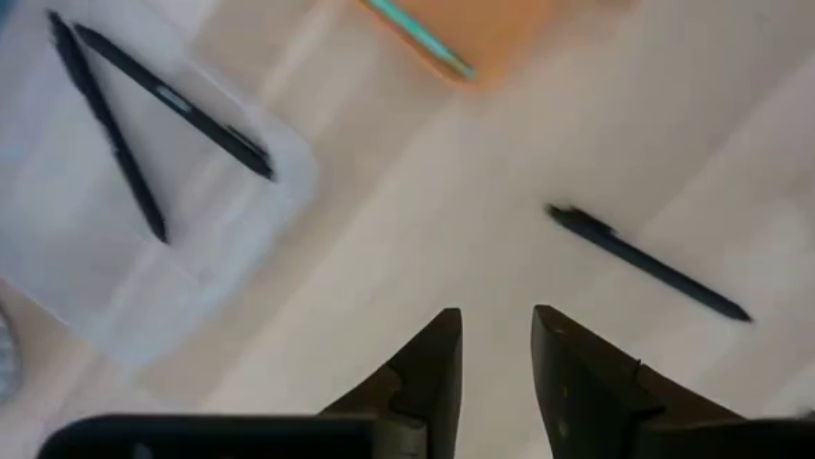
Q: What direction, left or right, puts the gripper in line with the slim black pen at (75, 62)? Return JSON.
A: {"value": "left"}
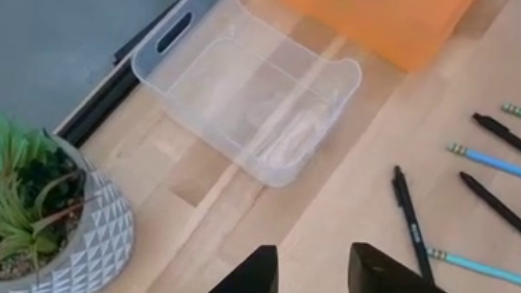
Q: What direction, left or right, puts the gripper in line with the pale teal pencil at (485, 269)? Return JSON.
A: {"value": "right"}
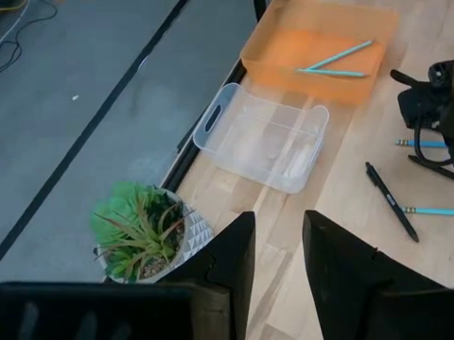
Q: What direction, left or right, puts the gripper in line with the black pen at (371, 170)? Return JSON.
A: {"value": "right"}
